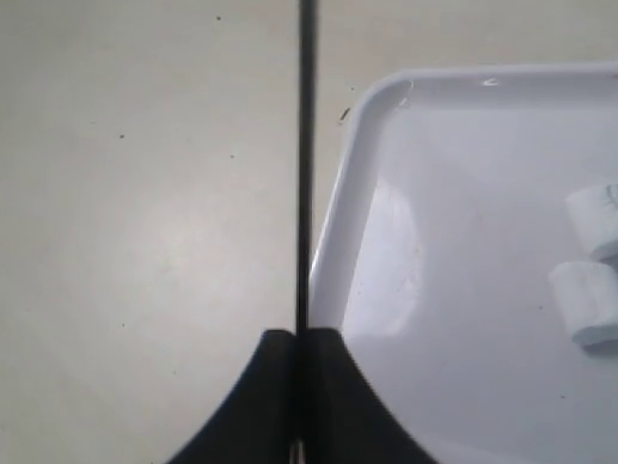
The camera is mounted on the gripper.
[request] Say the depth of the spot at (329, 134).
a: 5.2 inches
b: 11.3 inches
[reply] b: 11.3 inches
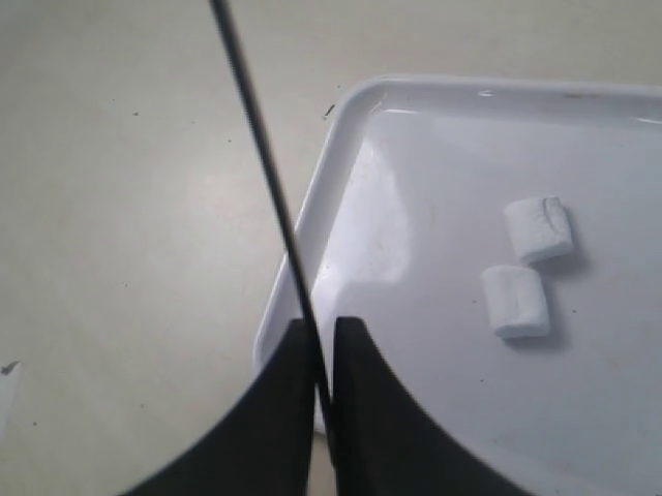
[request] Say the depth of the spot at (592, 393).
a: 30.5 inches
b: 19.0 inches
c: 7.4 inches
d: 11.9 inches
[reply] c: 7.4 inches
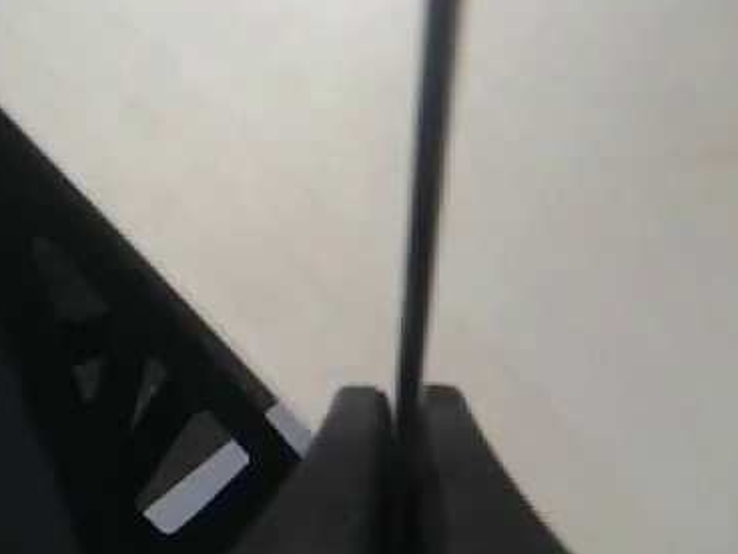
[request] Say the depth of the spot at (576, 115).
a: 7.5 inches
b: 12.1 inches
[reply] a: 7.5 inches
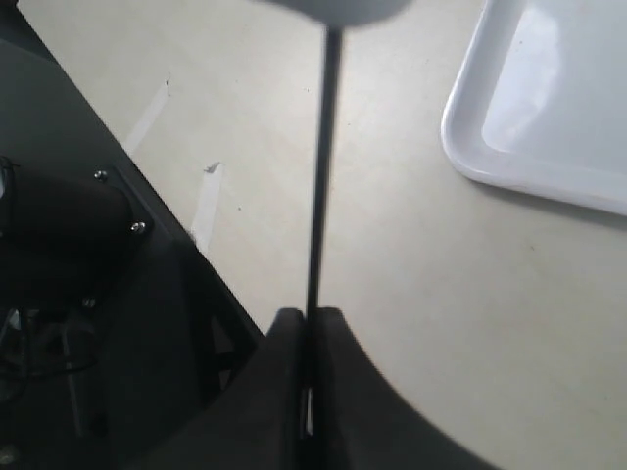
[request] Say the depth of the spot at (476, 126).
a: 9.8 inches
b: 3.7 inches
c: 6.0 inches
d: 15.8 inches
[reply] a: 9.8 inches
